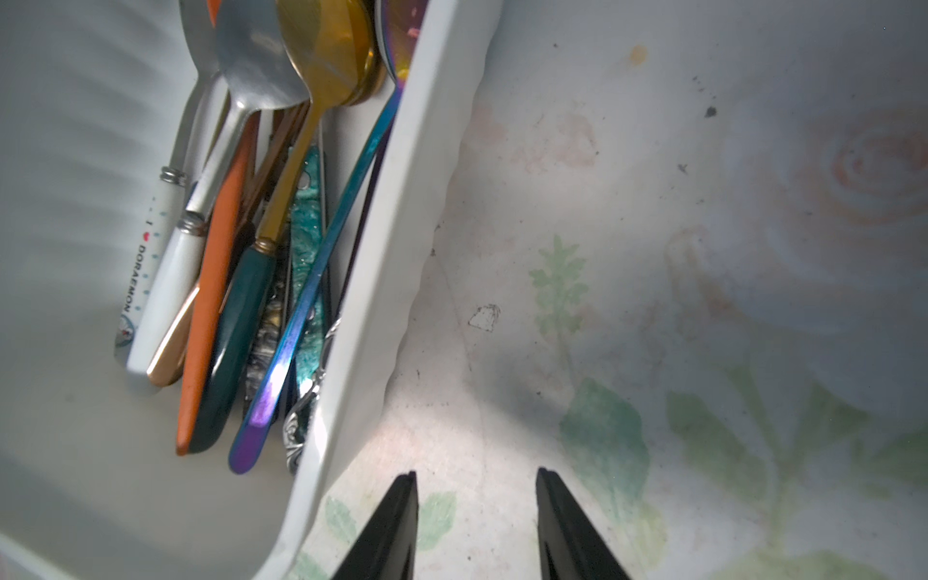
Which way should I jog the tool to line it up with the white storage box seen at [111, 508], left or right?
Left, as far as I can tell.

